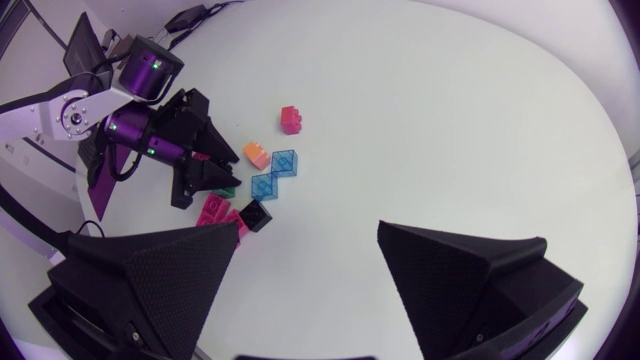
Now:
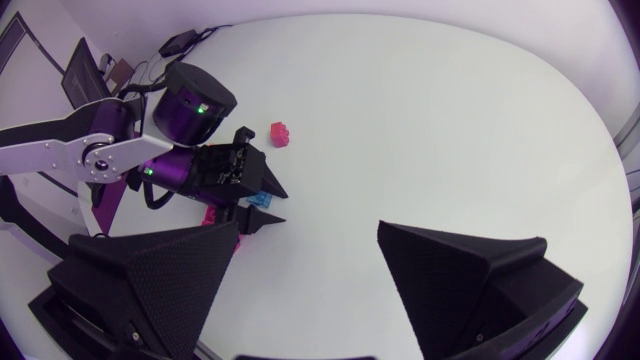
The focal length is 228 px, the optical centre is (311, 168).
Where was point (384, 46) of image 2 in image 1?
[406, 33]
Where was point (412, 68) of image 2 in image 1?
[436, 60]
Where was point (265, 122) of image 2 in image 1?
[276, 106]
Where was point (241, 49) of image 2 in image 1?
[251, 26]
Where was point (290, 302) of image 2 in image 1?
[291, 307]
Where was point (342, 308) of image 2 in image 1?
[347, 317]
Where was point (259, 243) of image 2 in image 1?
[260, 240]
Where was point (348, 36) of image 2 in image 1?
[367, 19]
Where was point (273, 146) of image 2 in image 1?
[283, 133]
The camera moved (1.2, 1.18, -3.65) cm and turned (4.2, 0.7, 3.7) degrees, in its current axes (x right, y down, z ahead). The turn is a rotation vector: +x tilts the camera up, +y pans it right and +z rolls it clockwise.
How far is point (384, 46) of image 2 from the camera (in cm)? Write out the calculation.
In image 1: (406, 33)
Lens distortion: too large to triangulate
Depth ≈ 45.5 cm
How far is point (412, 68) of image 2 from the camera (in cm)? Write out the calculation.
In image 1: (436, 60)
Lens distortion: too large to triangulate
Depth ≈ 40.3 cm
